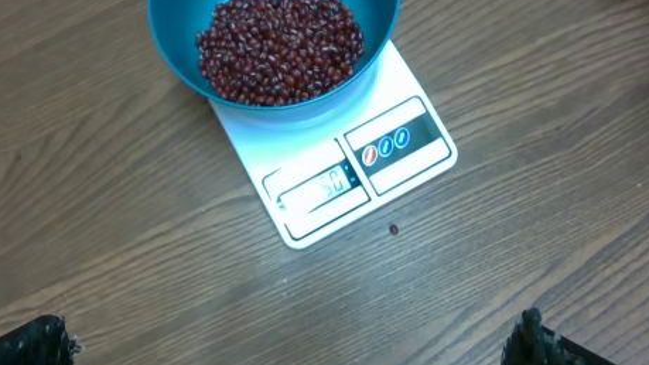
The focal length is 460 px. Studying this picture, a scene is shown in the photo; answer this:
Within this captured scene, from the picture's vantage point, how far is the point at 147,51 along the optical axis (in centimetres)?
40.4

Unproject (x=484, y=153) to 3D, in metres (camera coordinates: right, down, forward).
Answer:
(0.129, -0.024, 0.381)

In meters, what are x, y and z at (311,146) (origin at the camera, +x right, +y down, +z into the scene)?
(-0.011, -0.028, 0.360)

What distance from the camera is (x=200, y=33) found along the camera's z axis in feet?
1.15

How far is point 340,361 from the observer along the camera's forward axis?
35.0 centimetres

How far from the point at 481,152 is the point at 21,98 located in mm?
405

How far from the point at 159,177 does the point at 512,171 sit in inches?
11.42

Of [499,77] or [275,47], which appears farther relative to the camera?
[499,77]

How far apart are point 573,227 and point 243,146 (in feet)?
0.87

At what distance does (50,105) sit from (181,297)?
0.693ft

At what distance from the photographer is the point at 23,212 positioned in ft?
1.23

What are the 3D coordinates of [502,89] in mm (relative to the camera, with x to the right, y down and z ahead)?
(148, -77, 392)

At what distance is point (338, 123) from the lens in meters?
0.36

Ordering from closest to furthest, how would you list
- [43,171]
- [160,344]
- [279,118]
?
[279,118] < [160,344] < [43,171]

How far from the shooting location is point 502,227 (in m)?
0.37

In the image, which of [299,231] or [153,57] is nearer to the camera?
[299,231]

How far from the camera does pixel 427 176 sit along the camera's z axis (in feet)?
1.19

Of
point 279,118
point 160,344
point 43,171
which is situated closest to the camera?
point 279,118

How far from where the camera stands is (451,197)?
0.37 m

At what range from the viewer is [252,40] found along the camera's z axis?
33.6 cm

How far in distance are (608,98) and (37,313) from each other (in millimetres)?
500

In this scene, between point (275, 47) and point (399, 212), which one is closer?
point (275, 47)

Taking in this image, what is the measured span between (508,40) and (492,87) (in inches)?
1.78
